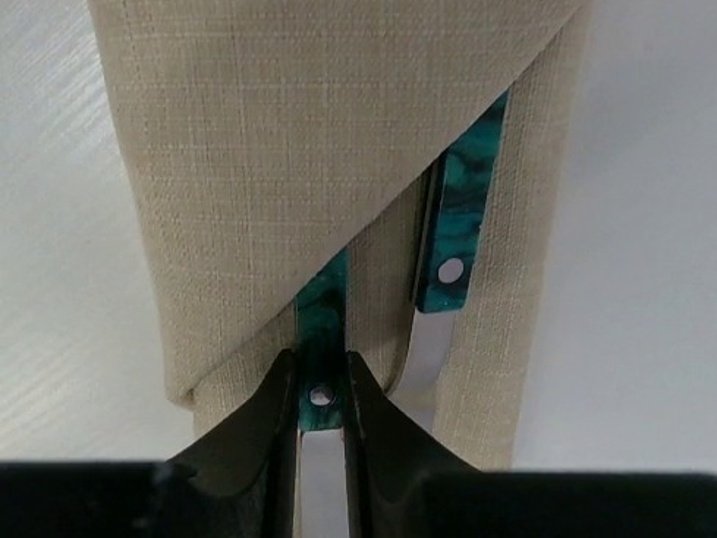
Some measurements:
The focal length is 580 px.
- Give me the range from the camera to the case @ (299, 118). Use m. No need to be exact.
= 0.11
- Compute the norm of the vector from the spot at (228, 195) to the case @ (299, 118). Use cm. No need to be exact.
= 2
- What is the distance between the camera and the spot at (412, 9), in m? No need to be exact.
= 0.10
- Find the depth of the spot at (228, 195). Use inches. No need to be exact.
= 5
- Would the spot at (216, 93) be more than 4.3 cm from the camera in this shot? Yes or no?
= Yes
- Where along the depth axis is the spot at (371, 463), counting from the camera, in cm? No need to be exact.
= 8
